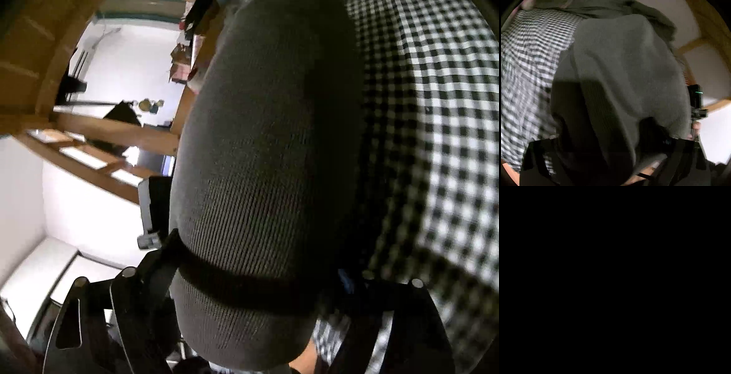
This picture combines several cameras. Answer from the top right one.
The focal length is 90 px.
far object the surface at (687,66) vs the surface at (544,104) = The surface at (687,66).
the surface at (546,60) depth (from camera) = 12.1 centimetres.
the surface at (542,121) to the surface at (541,71) dist = 8.5 centimetres.
range to the surface at (548,79) = 11.6 centimetres.
